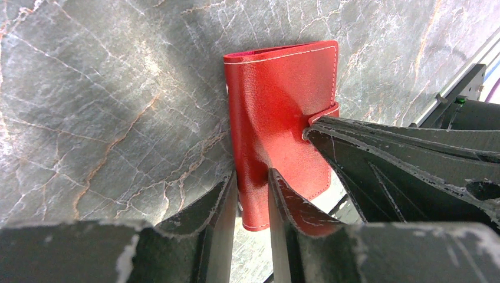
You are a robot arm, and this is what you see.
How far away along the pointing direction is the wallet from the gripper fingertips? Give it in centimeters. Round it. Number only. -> 3
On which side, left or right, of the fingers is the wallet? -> right
